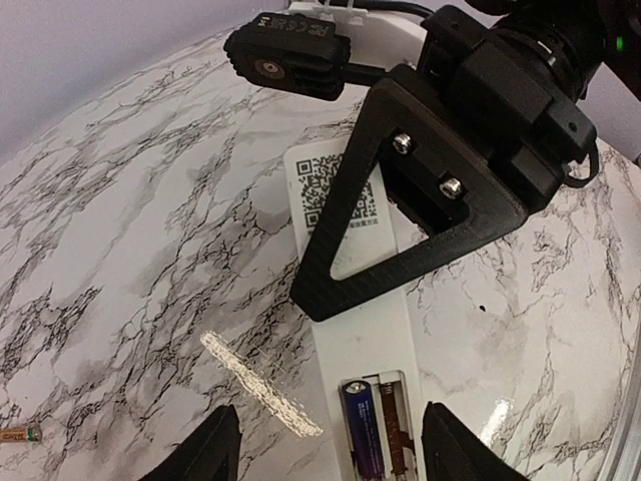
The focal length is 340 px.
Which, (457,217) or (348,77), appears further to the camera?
(348,77)

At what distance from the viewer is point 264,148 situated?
31.1 cm

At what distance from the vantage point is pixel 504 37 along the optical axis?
0.353 feet

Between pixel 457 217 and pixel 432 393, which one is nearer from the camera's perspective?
pixel 457 217

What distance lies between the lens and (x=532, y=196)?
89 millimetres

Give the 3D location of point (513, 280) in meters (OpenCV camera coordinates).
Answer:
(0.146, 0.025, 0.237)

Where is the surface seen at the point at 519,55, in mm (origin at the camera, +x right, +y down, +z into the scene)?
(58, -58, 79)

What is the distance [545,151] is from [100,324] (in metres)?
0.278

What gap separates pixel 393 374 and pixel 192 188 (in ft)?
0.789

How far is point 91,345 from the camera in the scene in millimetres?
198

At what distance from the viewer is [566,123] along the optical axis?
0.248ft

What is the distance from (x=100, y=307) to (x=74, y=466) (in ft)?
0.396

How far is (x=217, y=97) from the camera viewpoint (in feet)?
1.198

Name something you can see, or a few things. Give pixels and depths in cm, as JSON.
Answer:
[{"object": "remote control", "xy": [366, 336], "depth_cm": 11.4}, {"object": "marble table", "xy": [120, 230], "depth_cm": 25.5}]

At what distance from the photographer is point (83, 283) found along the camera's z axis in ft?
0.739

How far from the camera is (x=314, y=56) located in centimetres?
11.9

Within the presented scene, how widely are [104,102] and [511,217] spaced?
1.657ft

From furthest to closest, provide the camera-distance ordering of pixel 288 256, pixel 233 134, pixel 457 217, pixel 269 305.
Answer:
1. pixel 233 134
2. pixel 288 256
3. pixel 269 305
4. pixel 457 217
